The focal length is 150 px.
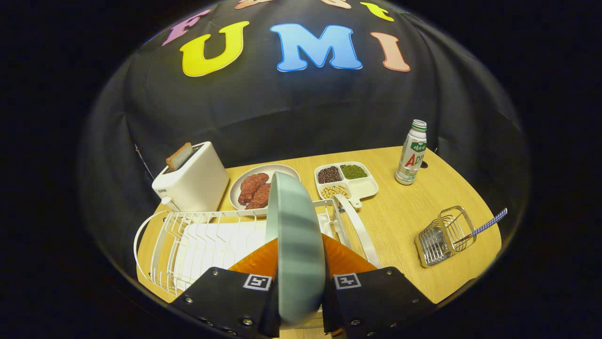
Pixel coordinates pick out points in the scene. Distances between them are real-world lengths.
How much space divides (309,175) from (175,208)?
38.1 centimetres

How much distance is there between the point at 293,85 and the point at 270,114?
152 millimetres

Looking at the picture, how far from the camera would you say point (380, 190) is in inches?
14.29

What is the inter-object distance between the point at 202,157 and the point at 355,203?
0.393 metres

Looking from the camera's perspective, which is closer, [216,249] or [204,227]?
[216,249]

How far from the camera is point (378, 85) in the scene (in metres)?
0.506

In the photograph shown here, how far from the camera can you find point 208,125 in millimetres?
485

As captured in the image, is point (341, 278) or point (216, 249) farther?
point (216, 249)

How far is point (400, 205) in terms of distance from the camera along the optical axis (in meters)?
0.312

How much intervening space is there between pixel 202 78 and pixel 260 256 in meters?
0.665

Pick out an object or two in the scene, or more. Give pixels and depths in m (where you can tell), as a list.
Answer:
- wire basket (444, 235)
- wooden table (400, 221): 0.276 m
- white toaster (192, 181): 0.276 m
- white wire dish rack (188, 240)
- pale green plate (296, 244)
- spoon (487, 225)

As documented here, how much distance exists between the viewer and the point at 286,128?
1.868 feet

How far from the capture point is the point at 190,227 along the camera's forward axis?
29.0cm

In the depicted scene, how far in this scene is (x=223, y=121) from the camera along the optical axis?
0.495 meters

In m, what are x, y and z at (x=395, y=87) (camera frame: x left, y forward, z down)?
(-0.423, 0.507, -0.471)

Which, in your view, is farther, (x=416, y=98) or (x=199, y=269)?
(x=416, y=98)

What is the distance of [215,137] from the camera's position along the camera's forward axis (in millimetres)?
522

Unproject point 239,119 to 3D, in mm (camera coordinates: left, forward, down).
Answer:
(247, 507, -241)
